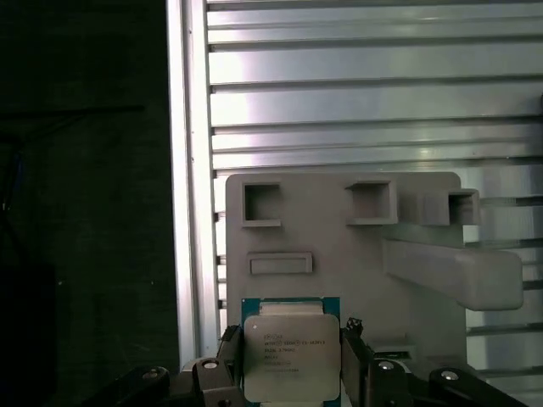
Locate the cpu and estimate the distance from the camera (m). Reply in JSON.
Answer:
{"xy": [291, 348], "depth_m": 0.148}

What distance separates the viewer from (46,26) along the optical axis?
1.157 m

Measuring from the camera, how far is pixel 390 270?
294 mm

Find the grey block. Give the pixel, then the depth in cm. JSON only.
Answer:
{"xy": [339, 229], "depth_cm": 30.6}

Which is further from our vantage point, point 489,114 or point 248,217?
point 489,114

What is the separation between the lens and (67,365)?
110.9 centimetres

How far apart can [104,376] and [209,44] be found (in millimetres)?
1178

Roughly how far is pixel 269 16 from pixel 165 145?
0.899 m

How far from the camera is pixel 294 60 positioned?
0.317 metres

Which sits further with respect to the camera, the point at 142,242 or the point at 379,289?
the point at 142,242

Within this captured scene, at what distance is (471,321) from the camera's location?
313mm

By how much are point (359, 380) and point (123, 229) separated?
1.145m

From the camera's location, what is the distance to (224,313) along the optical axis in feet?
1.005

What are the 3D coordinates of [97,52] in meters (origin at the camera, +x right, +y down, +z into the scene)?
(-0.601, -0.538, 1.153)

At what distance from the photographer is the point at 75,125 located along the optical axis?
3.753 ft

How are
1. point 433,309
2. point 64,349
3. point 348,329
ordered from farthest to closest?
1. point 64,349
2. point 433,309
3. point 348,329

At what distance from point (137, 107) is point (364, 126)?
102.6 cm

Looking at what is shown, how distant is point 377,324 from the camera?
30.4 centimetres

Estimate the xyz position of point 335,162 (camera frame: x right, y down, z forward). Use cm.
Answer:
(6.1, -4.3, 31.6)
